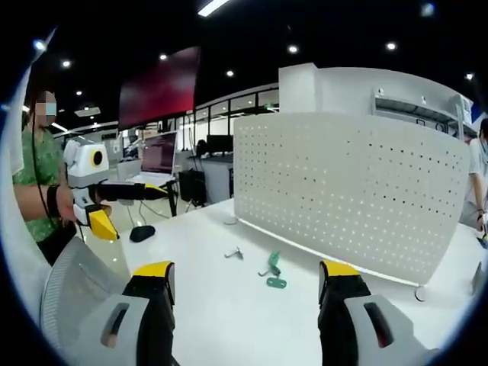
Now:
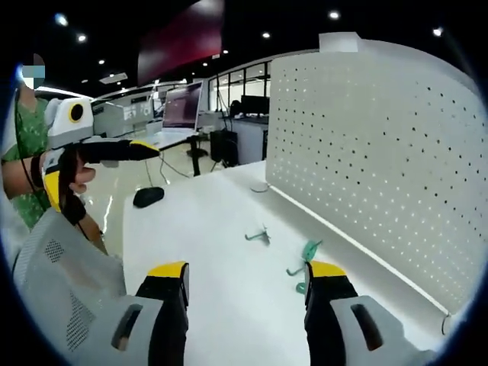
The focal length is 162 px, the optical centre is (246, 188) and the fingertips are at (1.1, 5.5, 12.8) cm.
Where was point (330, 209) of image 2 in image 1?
[293, 232]
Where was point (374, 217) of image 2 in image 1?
[335, 234]
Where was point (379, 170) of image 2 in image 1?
[331, 199]
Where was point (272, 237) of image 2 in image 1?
[244, 254]
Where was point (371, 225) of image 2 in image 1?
[334, 240]
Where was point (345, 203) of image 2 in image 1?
[303, 226]
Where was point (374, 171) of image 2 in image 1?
[327, 200]
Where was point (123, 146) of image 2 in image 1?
[138, 189]
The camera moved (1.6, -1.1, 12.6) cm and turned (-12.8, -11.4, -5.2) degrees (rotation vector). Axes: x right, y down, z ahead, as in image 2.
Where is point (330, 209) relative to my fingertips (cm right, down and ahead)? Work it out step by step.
Same point in image 1: (293, 232)
Lens distortion: too large to triangulate
Estimated depth ≈ 32.0 cm
Right of the camera ≈ 18.5 cm
Down from the camera ≈ 4.5 cm
From the fingertips = (right, down, depth) − fingertips = (18.5, 4.5, 32.0) − (1.1, 5.5, 12.8) = (17.4, -1.0, 19.2) cm
Between the fingers? no
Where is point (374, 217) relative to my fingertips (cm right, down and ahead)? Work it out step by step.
Same point in image 1: (335, 234)
Lens distortion: too large to triangulate
Estimated depth ≈ 23.0 cm
Right of the camera ≈ 23.9 cm
Down from the camera ≈ 5.4 cm
From the fingertips = (right, down, depth) − fingertips = (23.9, 5.4, 23.0) − (1.1, 5.5, 12.8) = (22.8, -0.1, 10.2) cm
Between the fingers? no
